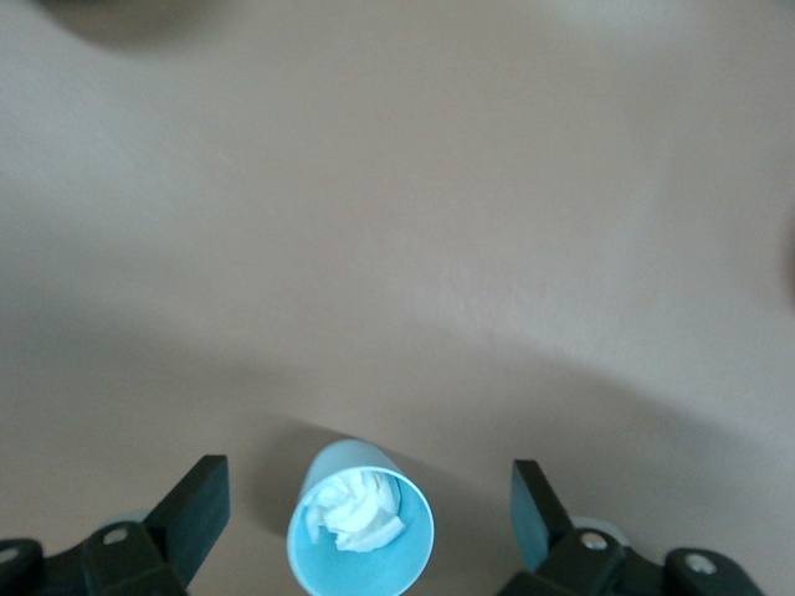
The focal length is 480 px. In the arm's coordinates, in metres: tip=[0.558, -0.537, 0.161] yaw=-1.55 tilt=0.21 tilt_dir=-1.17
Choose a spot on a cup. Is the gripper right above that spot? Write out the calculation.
Cup: pixel (360, 571)
Spot straight below the gripper: (339, 394)
Gap right in the image ≈ 0.010 m
Gap up in the image ≈ -0.111 m
Image right, in the arm's axes = (cos(yaw), sin(yaw)) = (cos(-1.55), sin(-1.55)) = (0.021, -1.000)
Image up, in the arm's axes = (-sin(yaw), cos(yaw)) = (1.000, 0.021)
Move = gap right * image right + gap up * image up = 0.010 * (0.021, -1.000) + (-0.111) * (1.000, 0.021) = (-0.111, -0.012) m
New position = tip + move = (0.558, -0.537) + (-0.111, -0.012) = (0.447, -0.549) m
Length of the move = sqrt((-0.111)^2 + (-0.012)^2) = 0.112 m
Lined up (within 0.02 m)? 0.112 >= 0.02, so no
